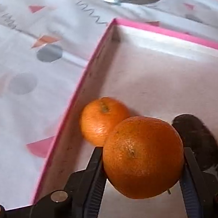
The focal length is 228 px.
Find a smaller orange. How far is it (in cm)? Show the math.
Position in the image: (103, 119)
Edge pixels: (83, 138), (118, 100)
Size in pixels = sqrt((118 - 83)^2 + (138 - 100)^2) = 52 px
True size: about 3.7 cm
Distance from the camera = focal length * true size / size in pixels = 228 * 3.7 / 52 = 16.2 cm
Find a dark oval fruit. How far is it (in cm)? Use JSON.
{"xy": [196, 135], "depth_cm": 16.2}
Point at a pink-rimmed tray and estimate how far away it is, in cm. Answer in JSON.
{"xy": [183, 37], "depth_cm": 26.7}
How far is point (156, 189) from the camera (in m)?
0.10
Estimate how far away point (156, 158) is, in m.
0.10
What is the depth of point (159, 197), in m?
0.15
